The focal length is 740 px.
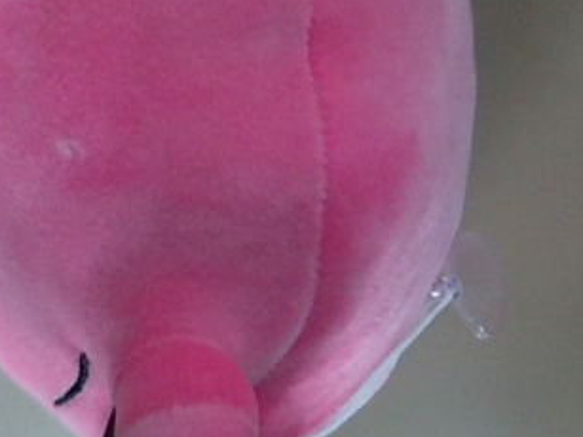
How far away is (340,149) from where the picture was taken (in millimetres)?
151

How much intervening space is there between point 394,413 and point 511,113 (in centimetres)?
26.3

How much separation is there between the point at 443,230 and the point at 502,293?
9.26 inches

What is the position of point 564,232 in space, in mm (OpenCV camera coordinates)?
(129, 6, 363)

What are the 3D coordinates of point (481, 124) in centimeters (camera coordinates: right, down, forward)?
(7.6, -3.9, 30.3)

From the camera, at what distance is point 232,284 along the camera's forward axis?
0.150 metres

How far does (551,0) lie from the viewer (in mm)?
260

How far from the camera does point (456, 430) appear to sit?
527mm

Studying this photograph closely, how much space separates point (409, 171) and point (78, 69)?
0.073 meters

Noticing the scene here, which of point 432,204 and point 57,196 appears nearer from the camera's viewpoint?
point 57,196

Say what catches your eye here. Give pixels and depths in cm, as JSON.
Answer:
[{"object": "pink toy", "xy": [194, 109], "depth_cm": 14.6}]

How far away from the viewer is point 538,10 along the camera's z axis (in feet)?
0.862

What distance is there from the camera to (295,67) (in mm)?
149

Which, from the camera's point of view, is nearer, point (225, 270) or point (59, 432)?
point (225, 270)

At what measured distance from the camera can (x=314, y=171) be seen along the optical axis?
149mm

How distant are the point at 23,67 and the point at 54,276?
4.4 centimetres

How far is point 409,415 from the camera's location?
504mm

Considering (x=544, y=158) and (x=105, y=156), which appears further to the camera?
(x=544, y=158)
